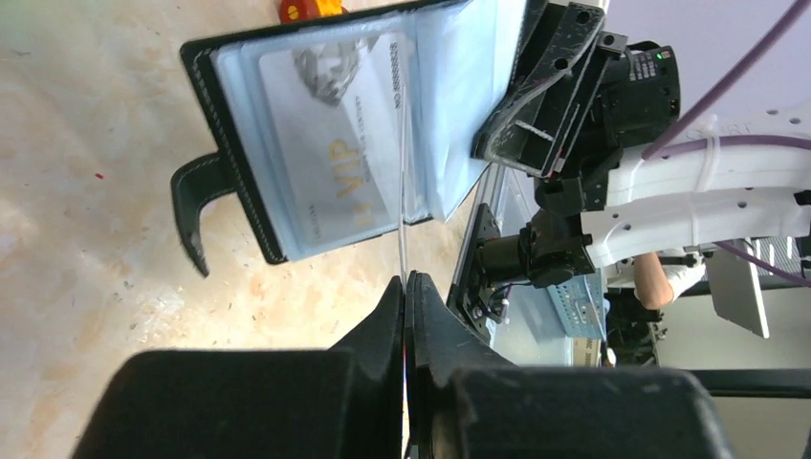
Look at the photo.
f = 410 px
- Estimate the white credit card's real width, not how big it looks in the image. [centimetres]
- 4.7 centimeters
